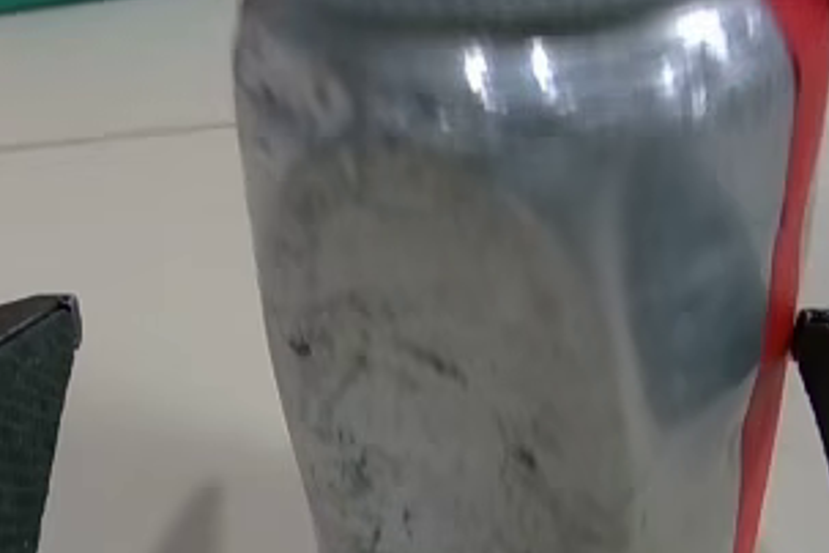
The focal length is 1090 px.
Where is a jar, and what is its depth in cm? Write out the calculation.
Pixel: (518, 406)
Edges: (261, 285), (800, 270)
Span in pixels = sqrt((800 - 261)^2 + (285 - 270)^2) = 539 px
True span ≈ 4.6 cm
Depth = focal length * true span / span in pixels = 1090 * 4.6 / 539 = 9.3 cm
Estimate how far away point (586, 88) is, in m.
0.071
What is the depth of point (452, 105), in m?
0.072
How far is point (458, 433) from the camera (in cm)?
9.1
